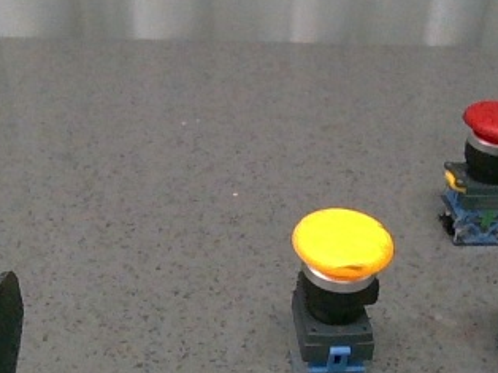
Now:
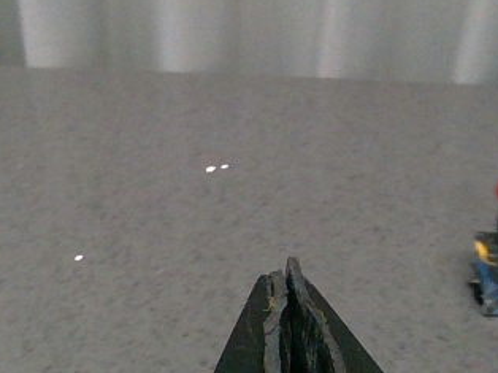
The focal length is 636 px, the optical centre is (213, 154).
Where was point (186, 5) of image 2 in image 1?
out of view
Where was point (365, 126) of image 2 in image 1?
[338, 83]
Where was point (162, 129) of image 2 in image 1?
[135, 89]
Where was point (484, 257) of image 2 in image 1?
[453, 185]
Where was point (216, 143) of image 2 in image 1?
[189, 100]
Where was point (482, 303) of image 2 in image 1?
[453, 233]
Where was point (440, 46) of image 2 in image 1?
[410, 9]
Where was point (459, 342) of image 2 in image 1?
[430, 268]
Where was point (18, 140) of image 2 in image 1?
out of view
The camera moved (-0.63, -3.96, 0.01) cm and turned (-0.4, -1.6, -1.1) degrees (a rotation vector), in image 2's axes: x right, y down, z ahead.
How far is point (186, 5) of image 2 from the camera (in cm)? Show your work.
In image 1: out of view, so can't triangulate
Depth ≈ 62.7 cm
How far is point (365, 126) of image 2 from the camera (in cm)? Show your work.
In image 1: (338, 83)
Lens distortion: small
With the camera's turn undone = (338, 83) rotated by (0.4, 1.6, 1.1) degrees = (358, 81)
Shift in y = 81 - 126 = -45 px
Pixels from centre = 81 - 154 = -73 px
Depth = (focal length · move down - pixels from centre · move ahead) / shift = (636 · (-3.96) - (-73) · 0.01) / (-45) = (-2518.56 - (-0.73)) / (-45) = -2517.83 / (-45) = 56.0 cm
